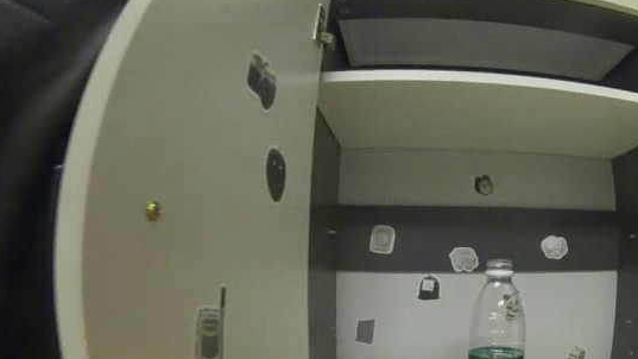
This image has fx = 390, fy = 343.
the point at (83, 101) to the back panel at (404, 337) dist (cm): 56.3
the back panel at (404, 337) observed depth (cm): 53.1
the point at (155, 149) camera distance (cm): 13.5
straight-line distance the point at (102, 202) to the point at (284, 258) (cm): 18.0
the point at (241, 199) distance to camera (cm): 20.9
